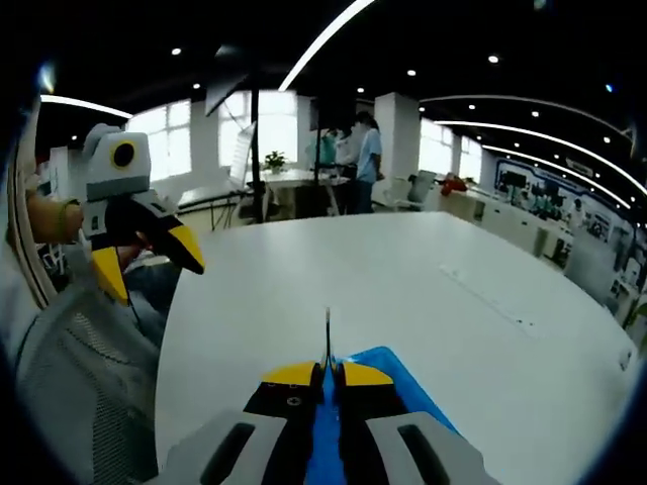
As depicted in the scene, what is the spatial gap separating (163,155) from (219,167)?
4.207 ft

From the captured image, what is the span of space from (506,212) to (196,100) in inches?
205.93

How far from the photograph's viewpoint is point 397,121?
3.10 m

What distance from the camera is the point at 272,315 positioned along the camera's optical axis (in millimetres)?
309

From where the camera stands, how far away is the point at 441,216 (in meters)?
0.92

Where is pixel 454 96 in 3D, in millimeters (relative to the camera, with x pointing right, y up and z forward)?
(2305, 2903, 2489)

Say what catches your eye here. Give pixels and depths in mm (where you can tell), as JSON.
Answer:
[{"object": "container", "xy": [394, 373], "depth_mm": 179}, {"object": "tweezers", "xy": [326, 345]}]

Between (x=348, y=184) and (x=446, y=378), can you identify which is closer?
(x=446, y=378)

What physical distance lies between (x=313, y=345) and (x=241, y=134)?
87.6cm

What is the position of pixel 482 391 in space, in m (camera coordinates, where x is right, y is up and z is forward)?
(0.199, -0.170, 0.176)

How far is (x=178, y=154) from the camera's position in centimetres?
302.3

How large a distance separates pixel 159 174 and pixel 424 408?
4.75 metres

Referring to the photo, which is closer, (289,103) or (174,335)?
(174,335)

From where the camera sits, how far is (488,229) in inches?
77.59

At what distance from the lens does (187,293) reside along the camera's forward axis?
1.105ft

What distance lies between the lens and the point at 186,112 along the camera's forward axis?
2712 mm

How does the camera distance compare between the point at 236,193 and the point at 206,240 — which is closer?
the point at 206,240

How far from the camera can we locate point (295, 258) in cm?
48.1
